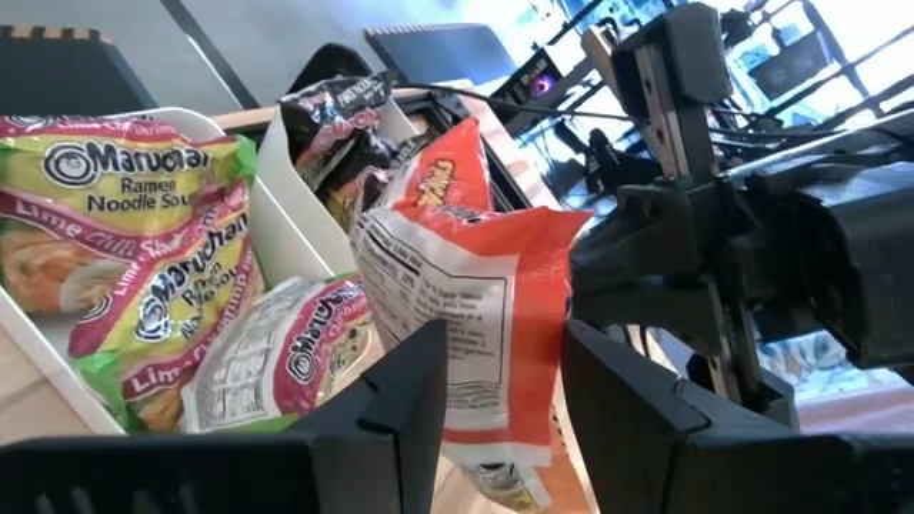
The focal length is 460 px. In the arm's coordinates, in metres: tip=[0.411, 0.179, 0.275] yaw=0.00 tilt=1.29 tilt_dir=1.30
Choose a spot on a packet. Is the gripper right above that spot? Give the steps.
Packet: pixel (471, 299)
Spot straight below the gripper: (504, 342)
Offset right in the picture ≈ -0.012 m
Offset up in the picture ≈ 0.005 m
Picture right, in the arm's axes = (cos(yaw), sin(yaw)) = (cos(0.00), sin(0.00)) = (1.000, 0.000)
Picture up, in the arm's axes = (-sin(yaw), cos(yaw)) = (0.000, 1.000)
Move = offset right · picture right + offset up · picture up = -0.012 · (1.000, 0.000) + 0.005 · (0.000, 1.000) = (-0.012, 0.005) m
Goal = tip + move = (0.411, 0.179) + (-0.012, 0.005) = (0.399, 0.184) m
Distance to move = √((-0.012)² + 0.005²) = 0.013 m
Lined up (within 0.02 m)? 0.013 < 0.02, so yes
